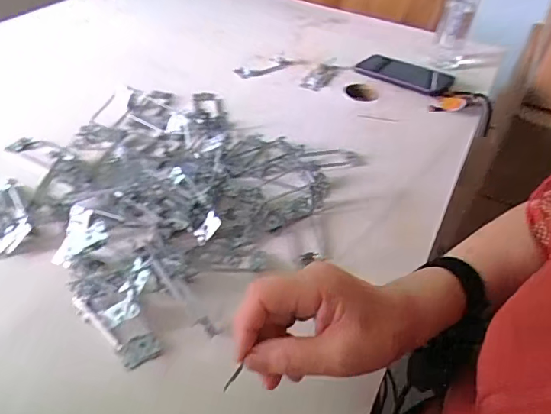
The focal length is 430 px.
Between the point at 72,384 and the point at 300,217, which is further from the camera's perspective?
the point at 300,217

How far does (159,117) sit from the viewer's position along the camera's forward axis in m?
0.613

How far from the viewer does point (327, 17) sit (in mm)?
954

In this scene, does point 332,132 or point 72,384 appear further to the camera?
point 332,132

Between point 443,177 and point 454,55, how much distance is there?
0.343 meters

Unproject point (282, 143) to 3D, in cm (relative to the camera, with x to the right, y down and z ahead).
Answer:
(1.0, -8.8, 60.6)

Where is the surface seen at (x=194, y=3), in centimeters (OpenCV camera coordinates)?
(-18.0, -45.5, 97.1)

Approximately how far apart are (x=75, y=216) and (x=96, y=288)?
0.093 metres

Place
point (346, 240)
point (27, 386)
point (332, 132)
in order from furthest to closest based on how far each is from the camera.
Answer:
point (332, 132), point (346, 240), point (27, 386)

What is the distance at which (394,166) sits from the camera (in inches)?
23.88

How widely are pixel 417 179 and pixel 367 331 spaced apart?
34.2 centimetres

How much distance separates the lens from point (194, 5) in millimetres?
969

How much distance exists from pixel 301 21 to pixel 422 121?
39.3 cm

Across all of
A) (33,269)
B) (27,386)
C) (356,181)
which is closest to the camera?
(27,386)

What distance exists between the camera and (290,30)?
918mm

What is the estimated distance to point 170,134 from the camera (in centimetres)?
60.0

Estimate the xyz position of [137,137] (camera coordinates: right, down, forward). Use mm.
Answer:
(-188, -94, 594)

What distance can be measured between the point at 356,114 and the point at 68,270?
470mm

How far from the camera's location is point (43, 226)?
476 millimetres

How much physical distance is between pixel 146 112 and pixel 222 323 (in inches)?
14.02

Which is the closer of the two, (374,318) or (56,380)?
(374,318)

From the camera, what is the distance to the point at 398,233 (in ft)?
1.661

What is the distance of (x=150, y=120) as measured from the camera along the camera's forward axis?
0.615 metres
